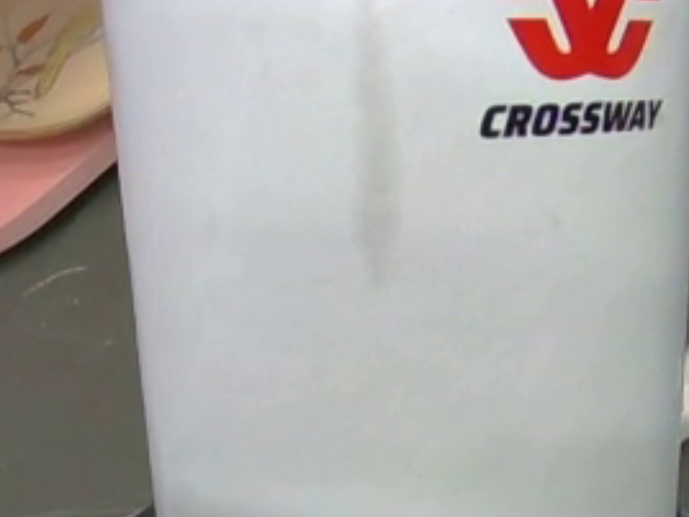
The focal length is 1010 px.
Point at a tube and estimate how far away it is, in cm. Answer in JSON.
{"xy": [404, 297], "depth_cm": 8.7}
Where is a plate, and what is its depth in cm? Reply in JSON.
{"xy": [32, 27], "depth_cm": 64.1}
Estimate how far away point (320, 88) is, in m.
0.083
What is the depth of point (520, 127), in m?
0.085
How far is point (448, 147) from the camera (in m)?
0.084
